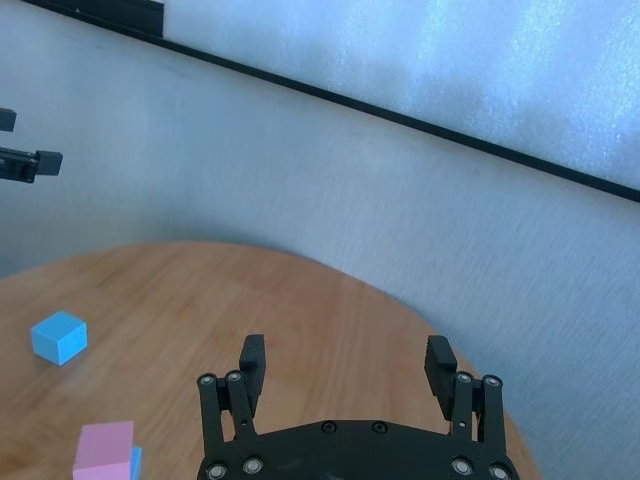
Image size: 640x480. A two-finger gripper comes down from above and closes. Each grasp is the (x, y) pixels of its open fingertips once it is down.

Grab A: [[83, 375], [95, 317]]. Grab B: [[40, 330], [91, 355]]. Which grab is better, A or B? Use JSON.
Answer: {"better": "B", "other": "slips"}

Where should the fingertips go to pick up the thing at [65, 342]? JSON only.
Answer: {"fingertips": [[38, 362], [88, 333]]}

